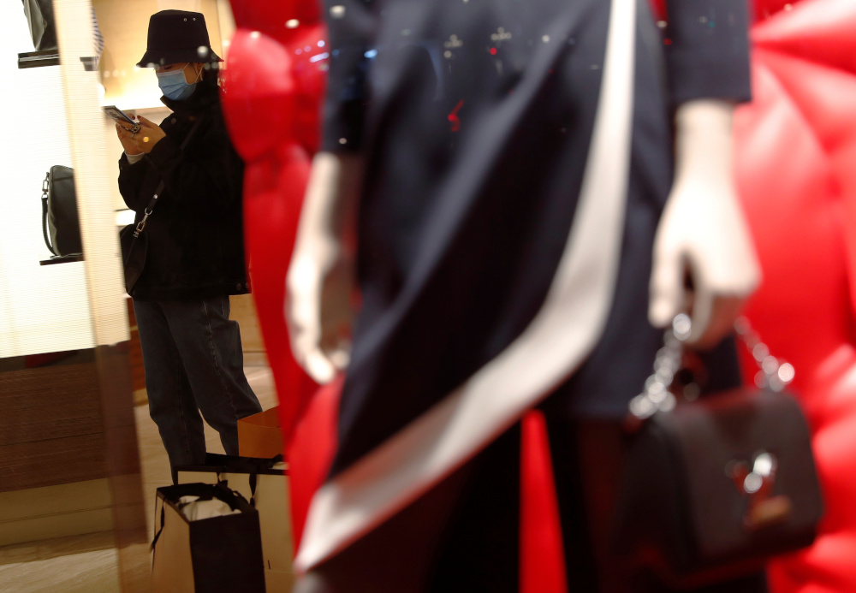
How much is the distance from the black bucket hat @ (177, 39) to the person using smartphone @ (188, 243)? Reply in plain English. The actual distance between the black bucket hat @ (177, 39) and the person using smartphone @ (188, 243) is close to 60 centimeters.
